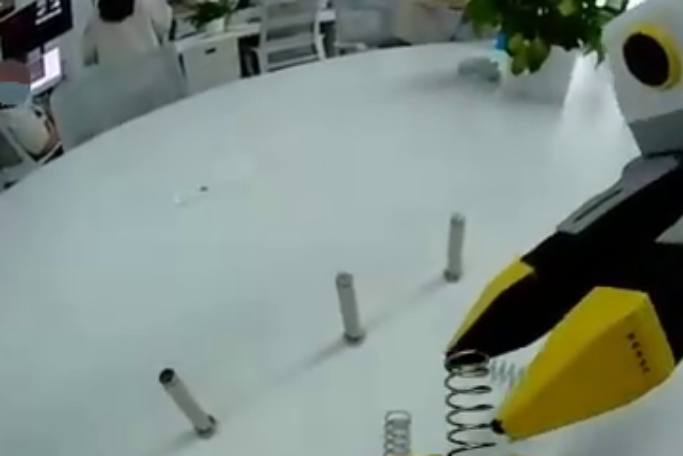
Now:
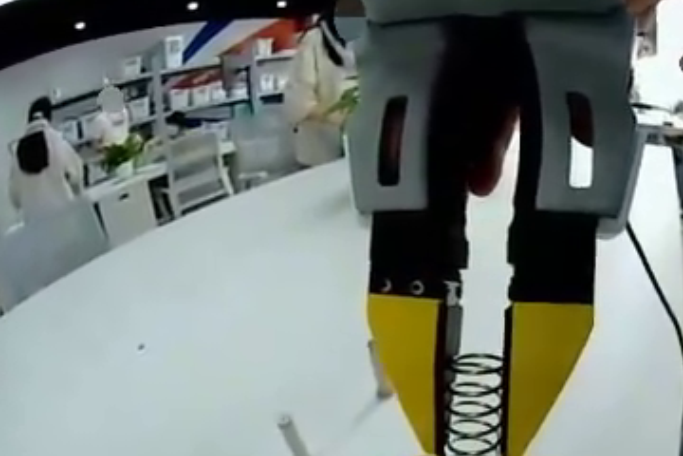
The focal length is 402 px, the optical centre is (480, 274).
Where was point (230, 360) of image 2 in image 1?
[297, 212]
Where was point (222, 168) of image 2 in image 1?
[318, 34]
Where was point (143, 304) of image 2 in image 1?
[214, 148]
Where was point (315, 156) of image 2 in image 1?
[421, 35]
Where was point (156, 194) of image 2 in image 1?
[245, 52]
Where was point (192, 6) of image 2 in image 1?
out of view
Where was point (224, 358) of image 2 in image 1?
[291, 209]
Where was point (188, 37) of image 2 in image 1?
out of view
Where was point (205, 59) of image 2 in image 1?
out of view
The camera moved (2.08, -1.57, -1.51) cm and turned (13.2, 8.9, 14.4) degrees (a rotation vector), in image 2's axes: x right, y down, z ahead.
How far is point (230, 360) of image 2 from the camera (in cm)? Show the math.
Same point in image 1: (297, 212)
Lens distortion: too large to triangulate
Depth ≈ 37.4 cm
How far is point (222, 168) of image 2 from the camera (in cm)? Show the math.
Same point in image 1: (318, 34)
Lens distortion: too large to triangulate
Depth ≈ 249.7 cm
